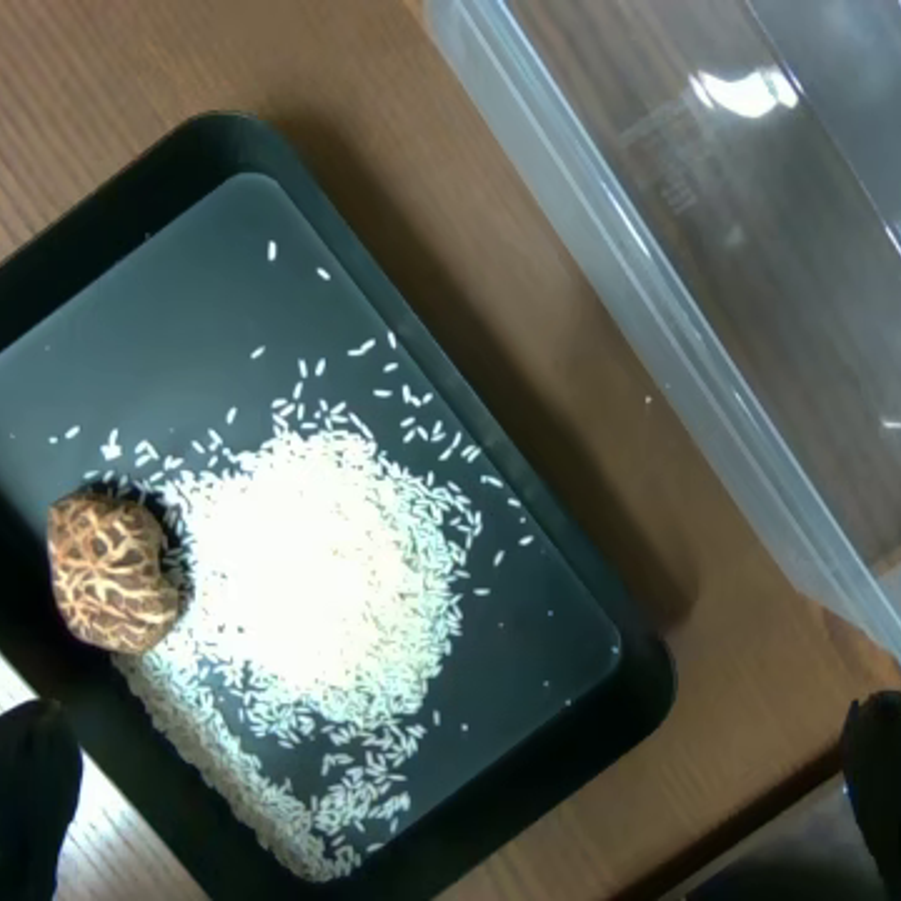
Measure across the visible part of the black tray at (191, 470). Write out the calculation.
Actual size ≈ 28.5 cm
Opposite edges: (23, 250), (485, 855)
Size in the image = √((485 - 23)² + (855 - 250)²) = 761 px
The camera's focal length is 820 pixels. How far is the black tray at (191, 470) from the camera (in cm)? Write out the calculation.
Distance from the camera = focal length · actual size / size in the image = 820 · 28.5 / 761 = 30.7 cm
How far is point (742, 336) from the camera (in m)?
0.331
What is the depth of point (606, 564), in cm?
32.3
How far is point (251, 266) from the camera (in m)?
0.314
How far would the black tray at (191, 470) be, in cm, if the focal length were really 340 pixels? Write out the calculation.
Distance from the camera = focal length · actual size / size in the image = 340 · 28.5 / 761 = 12.7 cm
